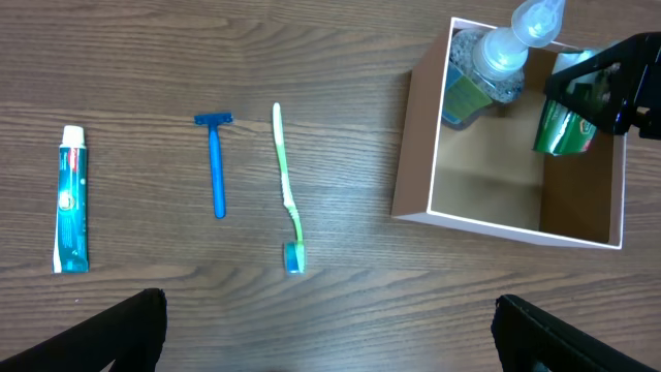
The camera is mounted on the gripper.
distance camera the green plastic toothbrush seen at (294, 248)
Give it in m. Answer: About 0.354 m from the camera.
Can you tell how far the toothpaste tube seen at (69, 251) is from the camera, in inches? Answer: It's roughly 12.9 in from the lens.
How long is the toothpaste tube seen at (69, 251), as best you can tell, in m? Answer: Best guess, 0.146 m.
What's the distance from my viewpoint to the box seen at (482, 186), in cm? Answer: Looks like 40.2 cm.
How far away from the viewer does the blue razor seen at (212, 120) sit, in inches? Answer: Around 14.4 in.
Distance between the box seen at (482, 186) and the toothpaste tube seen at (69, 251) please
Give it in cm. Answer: That's roughly 45.1 cm.
